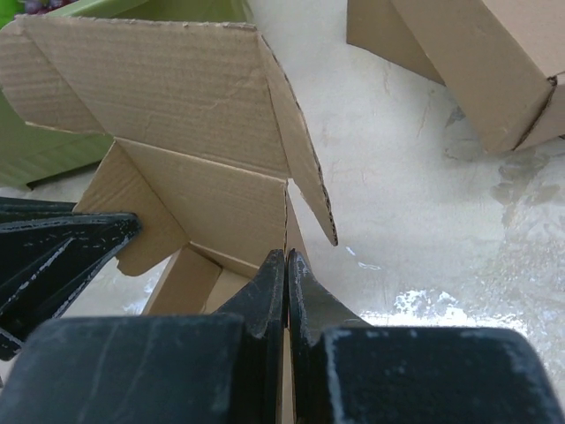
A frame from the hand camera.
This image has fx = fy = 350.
Question: I want the one farther from the camera, the spot at (182, 133) or the spot at (264, 322). Reply in plain English.
Answer: Of the spot at (182, 133) and the spot at (264, 322), the one with the larger depth is the spot at (182, 133).

Question: I want the one farther from the camera, the spot at (59, 66) or the spot at (110, 23). Reply in plain English.
Answer: Of the spot at (59, 66) and the spot at (110, 23), the one with the larger depth is the spot at (59, 66).

Question: I want the one farther from the camera, the spot at (440, 303) or the spot at (125, 70). Reply in plain English.
Answer: Of the spot at (440, 303) and the spot at (125, 70), the one with the larger depth is the spot at (440, 303).

Question: how far away is the spot at (164, 178) from the camera in this shot
Reply in plain English.
Answer: The camera depth at the spot at (164, 178) is 18.4cm.

Question: How long would a straight line from the spot at (264, 322) to the spot at (164, 178) be? Reply in plain English.
Answer: Between the spot at (264, 322) and the spot at (164, 178), the distance is 13.2cm.

